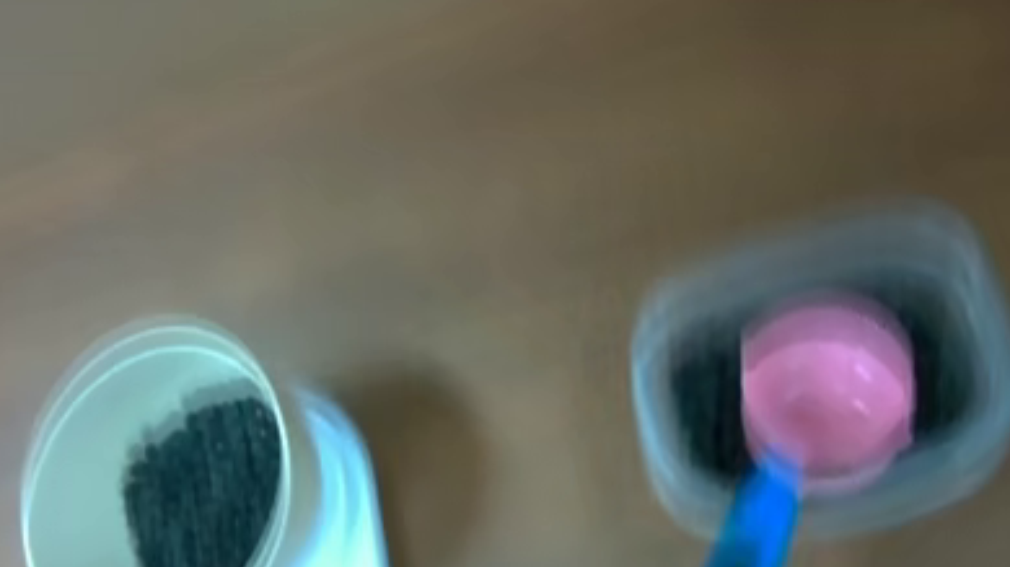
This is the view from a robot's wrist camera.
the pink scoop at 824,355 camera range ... 38.7 cm
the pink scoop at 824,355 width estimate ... 7.3 cm
